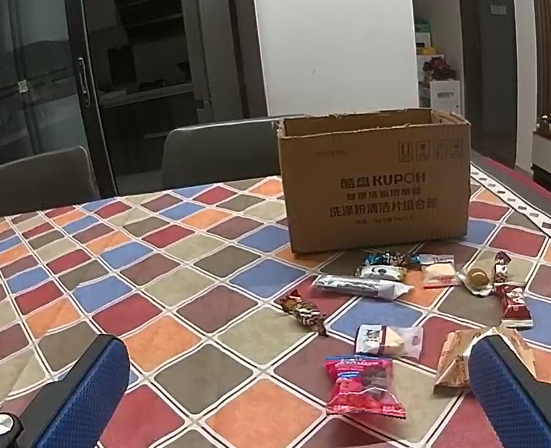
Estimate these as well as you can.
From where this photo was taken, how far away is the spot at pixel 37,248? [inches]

25.9

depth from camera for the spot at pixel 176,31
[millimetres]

3281

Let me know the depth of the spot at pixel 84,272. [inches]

21.8

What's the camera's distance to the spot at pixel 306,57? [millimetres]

1430

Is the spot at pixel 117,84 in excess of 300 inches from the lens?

no

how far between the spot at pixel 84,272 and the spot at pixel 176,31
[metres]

3.298

